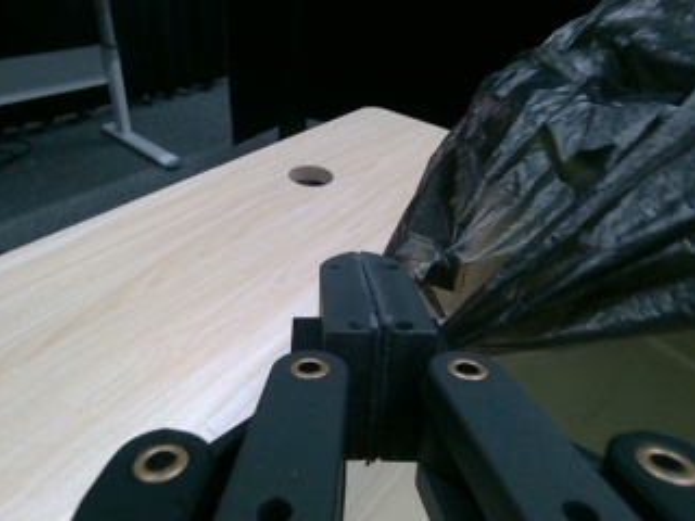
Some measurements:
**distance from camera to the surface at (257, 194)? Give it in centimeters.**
48.0 centimeters

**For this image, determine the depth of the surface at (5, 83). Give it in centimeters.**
160.1 centimeters

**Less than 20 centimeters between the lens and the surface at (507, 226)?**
yes

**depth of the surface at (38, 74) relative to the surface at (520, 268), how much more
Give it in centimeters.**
156.3 centimeters

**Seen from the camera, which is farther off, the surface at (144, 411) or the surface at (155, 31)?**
the surface at (155, 31)

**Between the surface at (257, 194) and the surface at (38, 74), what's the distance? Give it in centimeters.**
170.8 centimeters

